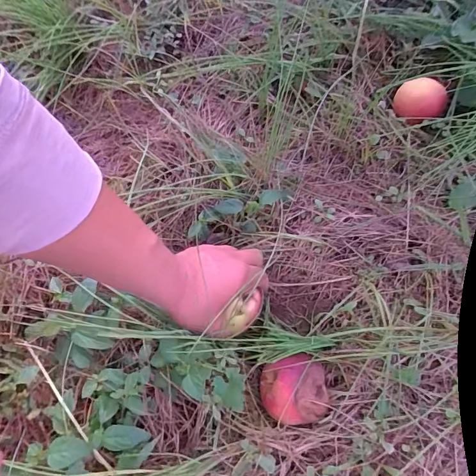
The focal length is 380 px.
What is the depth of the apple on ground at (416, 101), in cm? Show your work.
Edges: (392, 101), (447, 101)
Physical size ≈ 8.5 cm
Apparent size = 447 − 392 = 55 px
Depth = focal length × physical size / apparent size = 380 × 8.5 / 55 = 58.7 cm
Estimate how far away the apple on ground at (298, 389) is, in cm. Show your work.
Edges: (296, 354), (296, 425)
Physical size ≈ 8.1 cm
Apparent size = 425 − 354 = 71 px
Depth = focal length × physical size / apparent size = 380 × 8.1 / 71 = 43.4 cm
